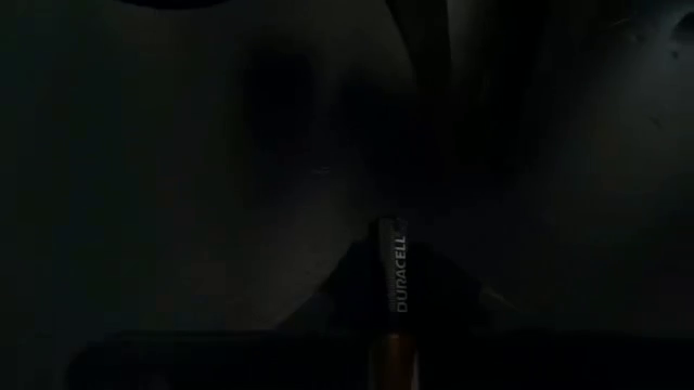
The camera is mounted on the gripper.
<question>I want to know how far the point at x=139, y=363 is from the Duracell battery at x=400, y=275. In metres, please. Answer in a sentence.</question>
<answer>It's about 0.063 m.</answer>
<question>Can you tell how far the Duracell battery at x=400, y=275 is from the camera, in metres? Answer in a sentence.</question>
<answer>It's roughly 0.089 m from the lens.</answer>
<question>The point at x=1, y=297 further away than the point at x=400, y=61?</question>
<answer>no</answer>
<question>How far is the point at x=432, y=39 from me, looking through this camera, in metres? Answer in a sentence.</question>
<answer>It's 0.098 m away.</answer>
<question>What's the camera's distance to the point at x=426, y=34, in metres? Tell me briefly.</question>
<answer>0.098 m or so.</answer>
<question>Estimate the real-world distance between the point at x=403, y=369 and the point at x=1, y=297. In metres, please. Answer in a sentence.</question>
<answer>It's about 0.107 m.</answer>
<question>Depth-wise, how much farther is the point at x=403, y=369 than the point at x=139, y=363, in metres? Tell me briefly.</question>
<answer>Around 0.047 m, I think.</answer>
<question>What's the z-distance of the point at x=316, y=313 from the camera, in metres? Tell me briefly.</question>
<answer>0.063 m from the camera.</answer>
